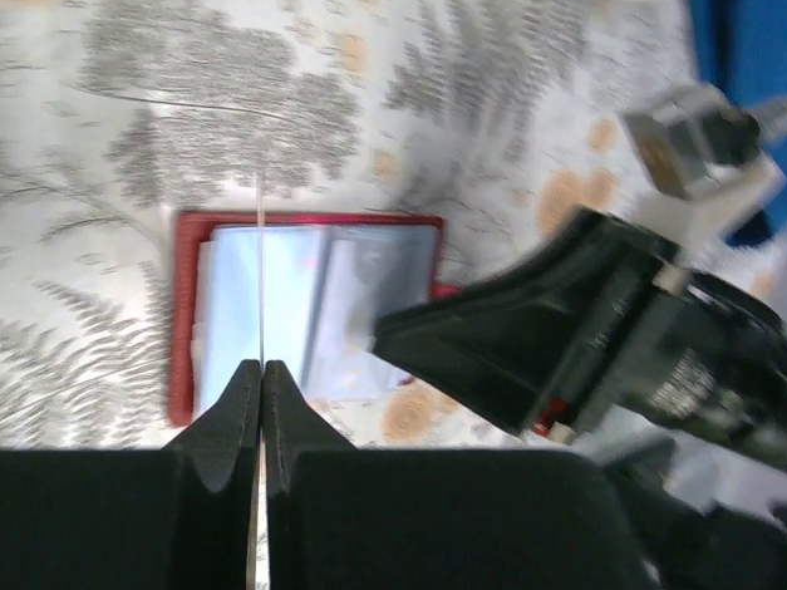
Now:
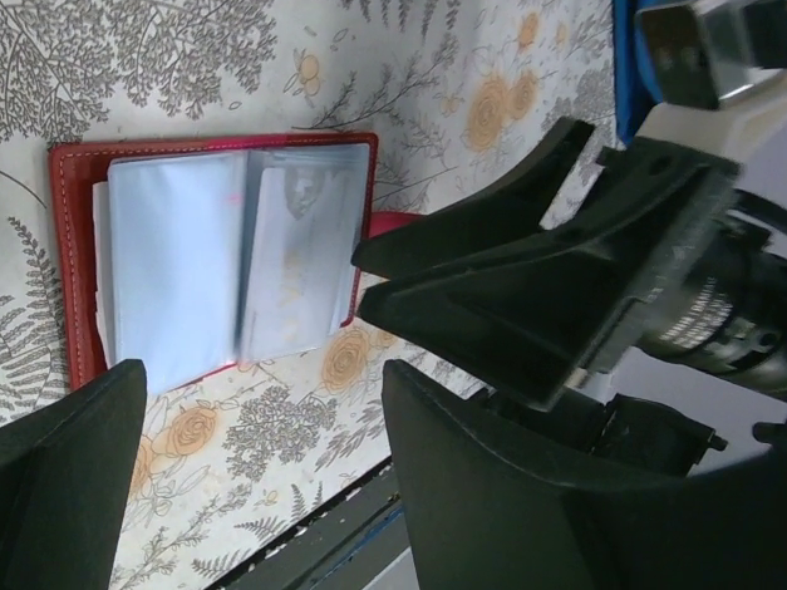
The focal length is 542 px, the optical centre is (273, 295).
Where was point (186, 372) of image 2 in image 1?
hidden
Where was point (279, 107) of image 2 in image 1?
[356, 192]
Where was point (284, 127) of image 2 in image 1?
[359, 208]
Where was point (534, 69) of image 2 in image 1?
[610, 169]
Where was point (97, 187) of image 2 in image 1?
[204, 245]
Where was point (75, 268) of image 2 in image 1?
[183, 304]
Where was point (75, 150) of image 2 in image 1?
[193, 216]
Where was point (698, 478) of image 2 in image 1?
on the gripper
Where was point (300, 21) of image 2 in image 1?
[378, 127]
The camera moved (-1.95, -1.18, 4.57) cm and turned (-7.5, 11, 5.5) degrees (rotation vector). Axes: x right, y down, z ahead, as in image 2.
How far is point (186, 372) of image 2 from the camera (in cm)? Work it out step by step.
In image 1: hidden, so can't triangulate
Estimated depth ≈ 22.5 cm
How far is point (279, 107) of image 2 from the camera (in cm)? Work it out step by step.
In image 1: (356, 192)
Lens distortion: small
Corrected for the turn = (356, 192) rotated by (7.5, -11, -5.5) degrees = (238, 115)
Parallax in x = 238 - 279 = -41 px
Pixels from centre = 238 - 273 = -35 px
Depth = (focal length · move right - pixels from centre · move ahead) / parallax = (542 · (-1.95) - (-35) · 4.57) / (-41) = (-1056.9 - (-159.95)) / (-41) = -896.95 / (-41) = 21.9 cm
